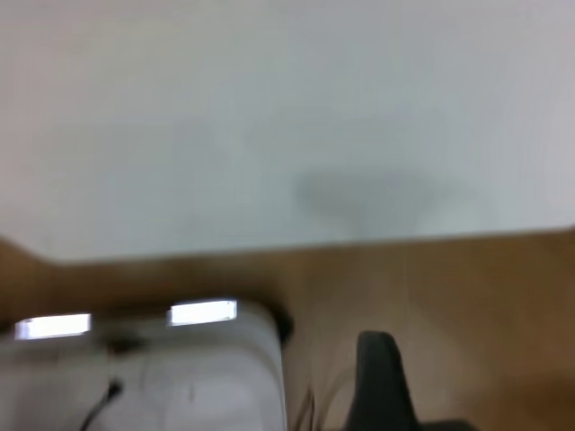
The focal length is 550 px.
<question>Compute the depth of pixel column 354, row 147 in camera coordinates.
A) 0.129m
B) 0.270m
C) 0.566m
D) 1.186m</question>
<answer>B</answer>
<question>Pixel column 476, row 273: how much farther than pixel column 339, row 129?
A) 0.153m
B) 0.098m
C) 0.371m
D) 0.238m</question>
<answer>B</answer>
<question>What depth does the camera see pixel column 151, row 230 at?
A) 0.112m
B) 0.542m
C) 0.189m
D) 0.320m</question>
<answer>D</answer>
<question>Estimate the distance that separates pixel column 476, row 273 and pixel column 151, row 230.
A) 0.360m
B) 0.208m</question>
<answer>B</answer>
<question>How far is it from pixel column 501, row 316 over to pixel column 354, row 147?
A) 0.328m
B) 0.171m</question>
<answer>B</answer>
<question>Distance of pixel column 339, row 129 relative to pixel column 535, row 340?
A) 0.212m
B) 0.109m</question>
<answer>A</answer>
